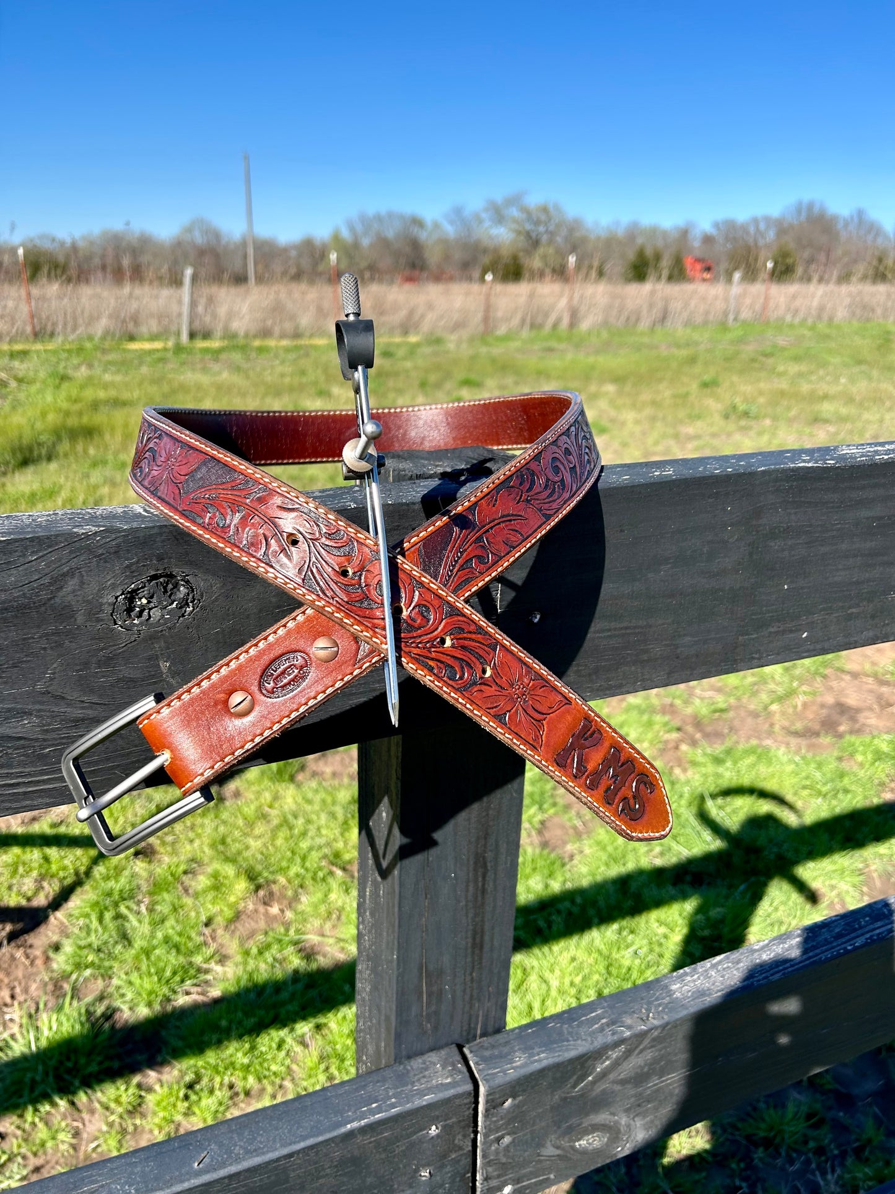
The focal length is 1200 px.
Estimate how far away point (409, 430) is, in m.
0.900
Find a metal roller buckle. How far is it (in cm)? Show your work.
Location: (121, 789)
Endpoints: (98, 726), (144, 841)
Apparent size = √((144 − 98)² + (841 − 726)²) = 124 px
Physical size ≈ 5.2 cm
Depth = focal length × physical size ÷ apparent size = 1200 × 5.2 ÷ 124 = 50.3 cm
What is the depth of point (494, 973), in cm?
72.2
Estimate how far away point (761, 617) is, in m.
0.717
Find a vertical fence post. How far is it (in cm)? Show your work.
Location: (435, 887)
Endpoints: (420, 1052), (423, 694)
Apparent size = √((423 − 420)² + (1052 − 694)²) = 358 px
Physical size ≈ 20.4 cm
Depth = focal length × physical size ÷ apparent size = 1200 × 20.4 ÷ 358 = 68.4 cm
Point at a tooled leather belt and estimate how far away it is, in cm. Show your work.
Location: (352, 602)
Endpoints: (137, 492), (658, 774)
Apparent size = √((658 − 137)² + (774 − 492)²) = 592 px
Physical size ≈ 25.9 cm
Depth = focal length × physical size ÷ apparent size = 1200 × 25.9 ÷ 592 = 52.5 cm
